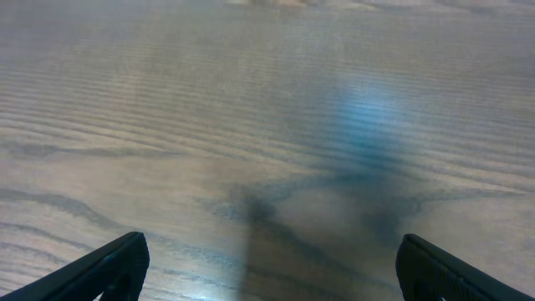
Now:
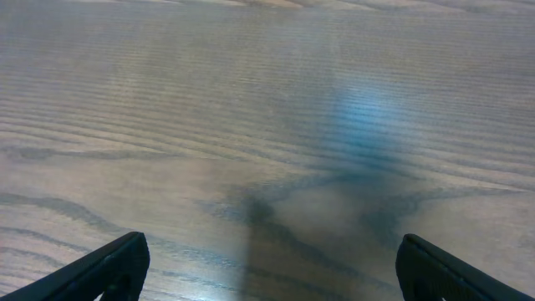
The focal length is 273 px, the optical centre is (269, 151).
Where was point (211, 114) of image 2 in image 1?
[214, 113]
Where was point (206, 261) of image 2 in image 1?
[207, 259]
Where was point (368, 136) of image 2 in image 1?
[371, 137]
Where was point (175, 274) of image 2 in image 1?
[176, 272]
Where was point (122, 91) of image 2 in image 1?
[124, 88]
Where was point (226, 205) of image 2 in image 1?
[228, 204]
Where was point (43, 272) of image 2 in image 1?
[43, 269]
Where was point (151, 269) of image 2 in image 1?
[152, 267]
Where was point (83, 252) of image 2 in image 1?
[83, 249]
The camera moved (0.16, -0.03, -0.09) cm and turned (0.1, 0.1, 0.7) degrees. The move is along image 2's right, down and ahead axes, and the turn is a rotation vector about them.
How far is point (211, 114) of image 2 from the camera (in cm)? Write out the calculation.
Same point in image 1: (214, 113)
Lens distortion: small
Without the rotation = (214, 113) rotated by (-0.1, -0.1, -0.7) degrees = (213, 114)
Shift in x = 213 - 211 = 2 px, too small to triangulate
Depth by eye ≈ 23.7 cm
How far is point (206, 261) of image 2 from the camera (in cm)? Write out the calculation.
Same point in image 1: (207, 259)
Lens distortion: small
Without the rotation = (207, 259) rotated by (-0.1, -0.1, -0.7) degrees = (208, 260)
Shift in x = 208 - 206 = 2 px, too small to triangulate
Depth by eye ≈ 18.8 cm
